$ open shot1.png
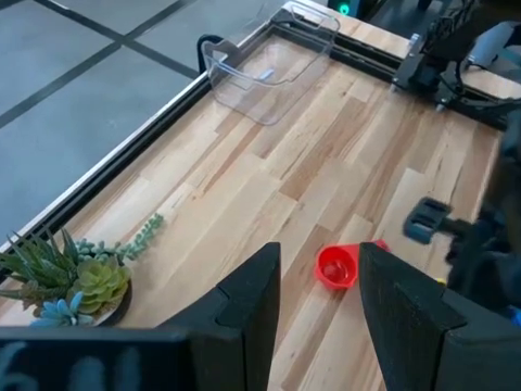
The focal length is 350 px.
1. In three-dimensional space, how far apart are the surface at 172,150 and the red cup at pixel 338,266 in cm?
34.3 centimetres
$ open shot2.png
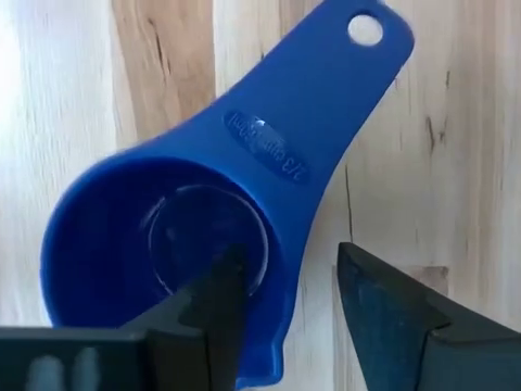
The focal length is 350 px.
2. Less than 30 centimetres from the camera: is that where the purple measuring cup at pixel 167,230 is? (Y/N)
Y
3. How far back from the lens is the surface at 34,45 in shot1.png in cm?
210.2 centimetres
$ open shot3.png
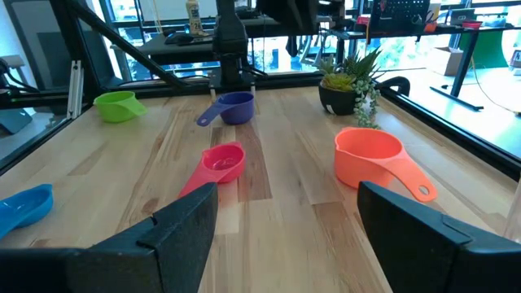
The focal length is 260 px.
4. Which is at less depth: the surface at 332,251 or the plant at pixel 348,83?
The surface at 332,251
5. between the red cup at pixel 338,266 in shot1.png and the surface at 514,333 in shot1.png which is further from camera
The red cup at pixel 338,266 in shot1.png
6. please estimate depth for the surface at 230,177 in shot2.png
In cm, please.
9.4 centimetres
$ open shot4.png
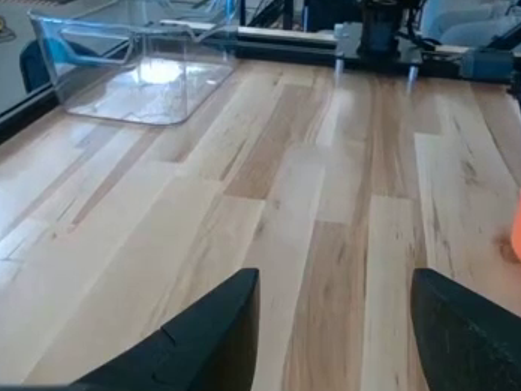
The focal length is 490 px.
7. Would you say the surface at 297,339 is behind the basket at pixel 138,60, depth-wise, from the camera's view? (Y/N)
N
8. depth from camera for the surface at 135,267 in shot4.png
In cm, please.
34.3 centimetres
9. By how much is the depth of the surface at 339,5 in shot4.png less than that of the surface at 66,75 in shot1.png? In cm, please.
28.5 centimetres
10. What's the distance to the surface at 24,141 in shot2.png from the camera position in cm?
15.5 centimetres
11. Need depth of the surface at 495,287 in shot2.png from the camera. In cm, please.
13.1 centimetres
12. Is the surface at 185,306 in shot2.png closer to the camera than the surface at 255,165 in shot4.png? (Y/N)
Y
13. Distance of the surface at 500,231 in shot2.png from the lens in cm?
12.9 centimetres
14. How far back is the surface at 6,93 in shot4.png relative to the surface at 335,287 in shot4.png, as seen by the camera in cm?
246.5 centimetres
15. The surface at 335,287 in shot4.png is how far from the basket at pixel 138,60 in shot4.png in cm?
31.9 centimetres
